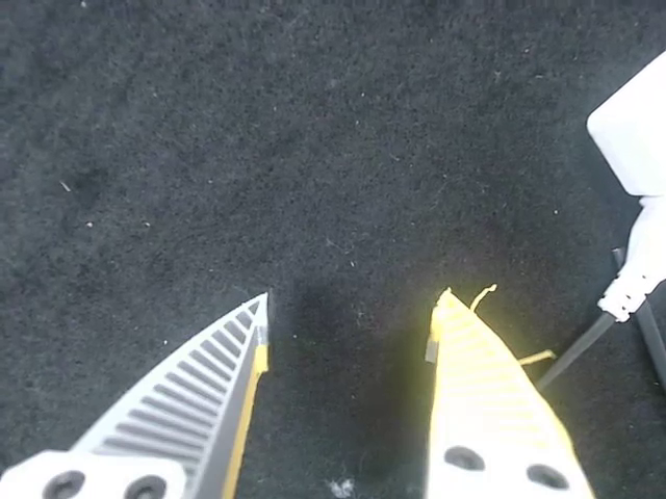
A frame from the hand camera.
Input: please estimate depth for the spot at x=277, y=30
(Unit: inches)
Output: Depth: 5.2 in.
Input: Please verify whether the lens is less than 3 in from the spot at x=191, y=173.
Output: nope
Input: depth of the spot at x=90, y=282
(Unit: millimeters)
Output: I'd say 135 mm.
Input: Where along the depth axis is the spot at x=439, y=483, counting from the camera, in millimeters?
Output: Depth: 73 mm.
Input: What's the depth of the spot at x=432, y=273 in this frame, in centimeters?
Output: I'd estimate 14.4 cm.
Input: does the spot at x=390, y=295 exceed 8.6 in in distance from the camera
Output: nope
